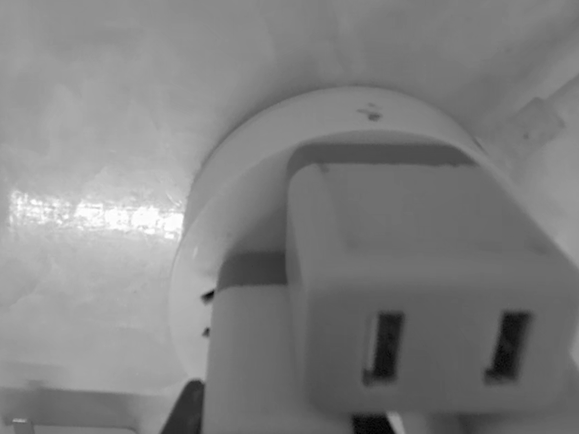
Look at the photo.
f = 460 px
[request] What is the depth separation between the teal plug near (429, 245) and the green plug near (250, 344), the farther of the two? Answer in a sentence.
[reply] Measured from the camera, the green plug near (250, 344) sits behind the teal plug near (429, 245) by 2.1 cm.
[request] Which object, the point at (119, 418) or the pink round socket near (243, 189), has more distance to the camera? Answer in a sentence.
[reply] Given the point at (119, 418) and the pink round socket near (243, 189), the farther one from the lens is the point at (119, 418).
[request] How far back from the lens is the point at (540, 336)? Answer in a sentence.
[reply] The point at (540, 336) lies at roughly 7.0 cm from the camera.
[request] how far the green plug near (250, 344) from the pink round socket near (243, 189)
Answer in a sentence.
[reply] The 3D distance between the green plug near (250, 344) and the pink round socket near (243, 189) comes to 3.3 cm.
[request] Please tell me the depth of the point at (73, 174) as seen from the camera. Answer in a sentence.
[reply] The depth of the point at (73, 174) is 13.6 cm.
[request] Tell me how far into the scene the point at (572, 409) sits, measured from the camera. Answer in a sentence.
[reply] The z-distance from the camera to the point at (572, 409) is 8.5 cm.
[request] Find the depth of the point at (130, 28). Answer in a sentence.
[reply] From where the picture was taken, the point at (130, 28) is about 11.6 cm away.
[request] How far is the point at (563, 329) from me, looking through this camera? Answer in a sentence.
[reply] Measured from the camera, the point at (563, 329) is 7.0 cm away.
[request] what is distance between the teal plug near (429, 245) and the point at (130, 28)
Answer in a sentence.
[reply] The Euclidean distance from the teal plug near (429, 245) to the point at (130, 28) measures 9.3 cm.
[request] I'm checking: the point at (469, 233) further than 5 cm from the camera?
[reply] Yes
